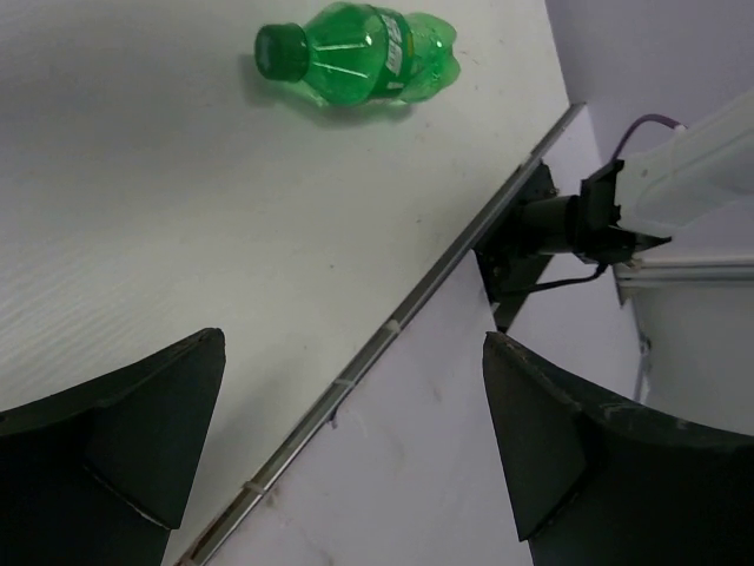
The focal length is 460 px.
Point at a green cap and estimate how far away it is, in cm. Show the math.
Position in the image: (280, 50)
Edges: (255, 53), (308, 53)
Size in the image = 308 - 255 = 53 px
Actual size: about 3.0 cm
Distance from the camera = focal length * actual size / size in the image = 460 * 3.0 / 53 = 26.0 cm
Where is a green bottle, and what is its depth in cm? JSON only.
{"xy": [359, 53], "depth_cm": 28.2}
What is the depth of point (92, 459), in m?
0.080
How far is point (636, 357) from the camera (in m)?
0.894
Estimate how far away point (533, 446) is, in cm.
10.3
